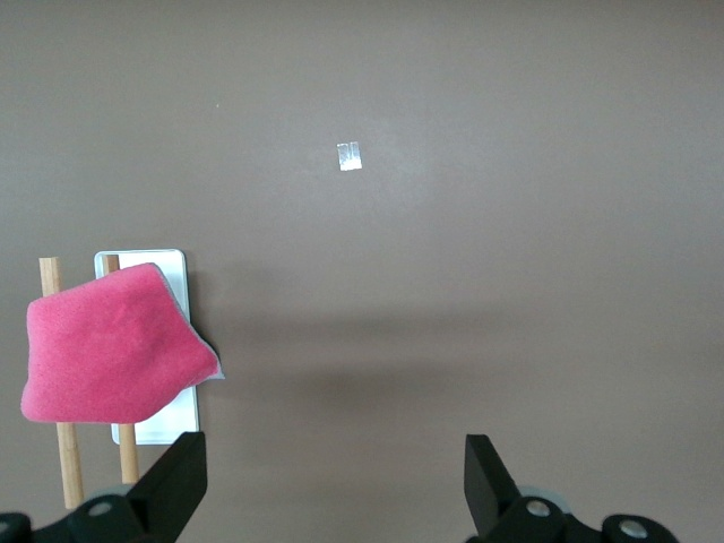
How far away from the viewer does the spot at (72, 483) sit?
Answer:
That's 41.4 cm.
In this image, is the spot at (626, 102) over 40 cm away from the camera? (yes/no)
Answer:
yes
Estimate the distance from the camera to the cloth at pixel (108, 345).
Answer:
Its depth is about 41.5 cm.
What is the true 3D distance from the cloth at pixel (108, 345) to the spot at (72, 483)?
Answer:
Estimated: 13.6 cm.
